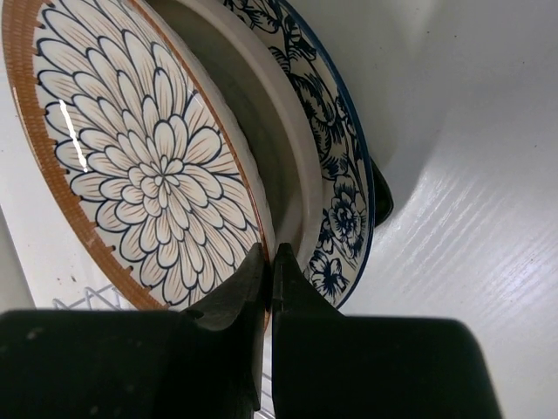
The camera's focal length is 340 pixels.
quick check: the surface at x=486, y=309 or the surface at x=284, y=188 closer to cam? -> the surface at x=284, y=188
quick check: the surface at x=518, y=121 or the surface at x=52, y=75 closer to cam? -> the surface at x=518, y=121
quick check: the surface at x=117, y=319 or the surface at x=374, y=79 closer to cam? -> the surface at x=117, y=319
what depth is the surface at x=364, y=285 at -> 0.225 m
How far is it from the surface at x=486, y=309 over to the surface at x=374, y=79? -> 0.140 m
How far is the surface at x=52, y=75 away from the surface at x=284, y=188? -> 0.159 m
